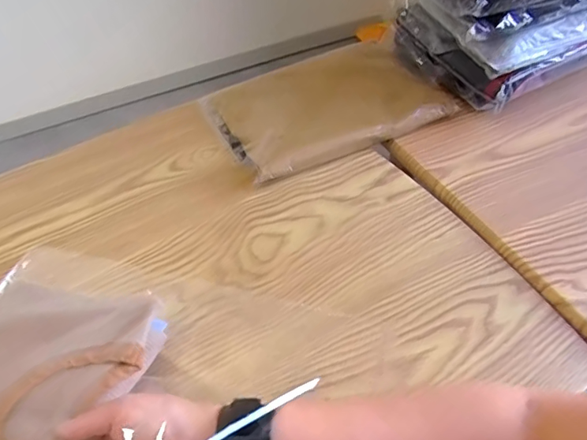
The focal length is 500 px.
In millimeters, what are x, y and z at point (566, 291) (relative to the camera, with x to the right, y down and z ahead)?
(251, 66, 462)

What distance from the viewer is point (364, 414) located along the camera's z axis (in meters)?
0.317

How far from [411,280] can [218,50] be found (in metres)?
1.164

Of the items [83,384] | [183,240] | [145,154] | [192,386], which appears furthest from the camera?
[145,154]

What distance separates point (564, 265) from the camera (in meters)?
0.480

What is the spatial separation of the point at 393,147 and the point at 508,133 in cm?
14.9

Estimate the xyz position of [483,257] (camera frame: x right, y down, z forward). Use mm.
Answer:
(191, 38, 504)

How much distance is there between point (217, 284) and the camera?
49.4 cm

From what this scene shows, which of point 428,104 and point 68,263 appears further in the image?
point 428,104

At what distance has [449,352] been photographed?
0.434 metres

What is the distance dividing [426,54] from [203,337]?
48.2 centimetres

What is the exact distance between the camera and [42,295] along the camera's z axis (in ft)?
1.463

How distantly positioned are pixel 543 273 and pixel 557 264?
1.7 centimetres

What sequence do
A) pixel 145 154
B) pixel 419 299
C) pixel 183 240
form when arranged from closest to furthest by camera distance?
pixel 419 299
pixel 183 240
pixel 145 154

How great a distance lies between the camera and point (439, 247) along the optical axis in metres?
0.518

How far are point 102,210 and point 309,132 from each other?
26.1 centimetres

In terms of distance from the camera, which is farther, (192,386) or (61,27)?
(61,27)

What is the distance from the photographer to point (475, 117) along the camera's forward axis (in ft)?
2.176

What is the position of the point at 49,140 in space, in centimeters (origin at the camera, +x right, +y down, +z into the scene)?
(-92.4, -30.0, 187.5)

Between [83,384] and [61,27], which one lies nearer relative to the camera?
[83,384]

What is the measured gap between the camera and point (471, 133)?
63.6cm

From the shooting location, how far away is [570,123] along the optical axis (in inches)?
26.04

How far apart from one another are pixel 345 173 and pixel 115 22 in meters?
1.124
